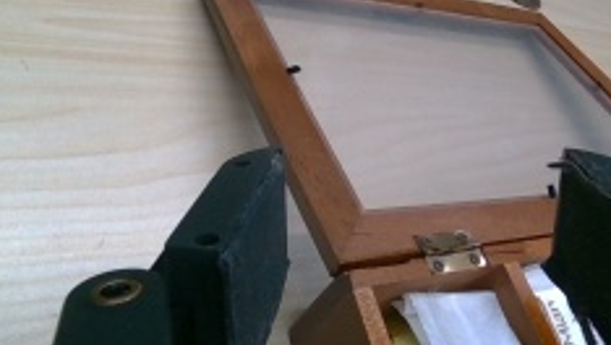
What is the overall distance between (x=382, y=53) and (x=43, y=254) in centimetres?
20.7

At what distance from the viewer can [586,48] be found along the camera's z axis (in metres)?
0.439

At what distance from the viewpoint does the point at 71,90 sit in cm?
23.3

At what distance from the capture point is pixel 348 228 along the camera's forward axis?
183 millimetres

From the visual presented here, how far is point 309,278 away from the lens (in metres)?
0.222

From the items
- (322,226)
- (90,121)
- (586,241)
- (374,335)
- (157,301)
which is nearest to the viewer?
(157,301)

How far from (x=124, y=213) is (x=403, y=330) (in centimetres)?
10.6

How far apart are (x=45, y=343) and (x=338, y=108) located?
162 millimetres

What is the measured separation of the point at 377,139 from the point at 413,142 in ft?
0.073

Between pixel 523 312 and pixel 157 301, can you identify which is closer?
pixel 157 301

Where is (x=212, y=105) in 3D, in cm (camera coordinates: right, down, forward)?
(-4.0, -2.9, 25.5)

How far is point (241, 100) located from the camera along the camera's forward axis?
0.264m

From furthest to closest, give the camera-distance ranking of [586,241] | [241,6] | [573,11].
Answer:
[573,11]
[241,6]
[586,241]

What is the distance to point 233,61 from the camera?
0.243 m

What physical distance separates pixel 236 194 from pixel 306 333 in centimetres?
11.7

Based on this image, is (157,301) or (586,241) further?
(586,241)

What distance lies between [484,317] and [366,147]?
0.370ft

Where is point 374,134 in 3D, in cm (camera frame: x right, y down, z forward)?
(3.5, -1.9, 28.3)

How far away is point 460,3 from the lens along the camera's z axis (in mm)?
363

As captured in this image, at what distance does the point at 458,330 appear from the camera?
176 mm

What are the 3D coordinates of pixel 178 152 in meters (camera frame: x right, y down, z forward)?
(-0.050, -0.008, 0.234)

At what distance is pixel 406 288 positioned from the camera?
0.177 m

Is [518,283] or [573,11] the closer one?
[518,283]
